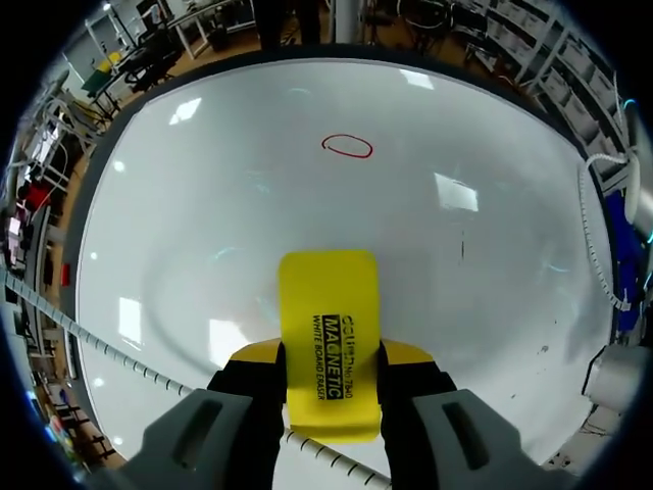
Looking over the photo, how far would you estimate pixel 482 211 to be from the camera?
0.452 feet

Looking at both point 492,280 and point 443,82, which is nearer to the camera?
point 492,280

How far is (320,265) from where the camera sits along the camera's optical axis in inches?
3.90

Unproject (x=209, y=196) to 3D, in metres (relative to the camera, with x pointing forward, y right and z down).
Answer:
(0.145, -0.096, -0.042)

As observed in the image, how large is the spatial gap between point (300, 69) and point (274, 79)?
3.2cm

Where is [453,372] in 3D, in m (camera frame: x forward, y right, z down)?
(0.112, 0.083, 0.083)

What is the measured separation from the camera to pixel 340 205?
0.140m

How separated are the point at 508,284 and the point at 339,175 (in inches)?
6.13

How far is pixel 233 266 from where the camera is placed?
13.2cm

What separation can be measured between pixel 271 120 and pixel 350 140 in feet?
0.243

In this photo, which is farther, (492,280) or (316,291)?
(492,280)

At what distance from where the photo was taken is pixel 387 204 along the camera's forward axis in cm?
14.0

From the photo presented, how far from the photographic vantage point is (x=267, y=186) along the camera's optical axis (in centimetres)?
14.5

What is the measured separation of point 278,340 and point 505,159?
0.250 metres

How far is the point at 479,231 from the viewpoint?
0.134 metres

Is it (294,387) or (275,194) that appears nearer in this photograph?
(294,387)

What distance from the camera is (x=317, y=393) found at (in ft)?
0.280
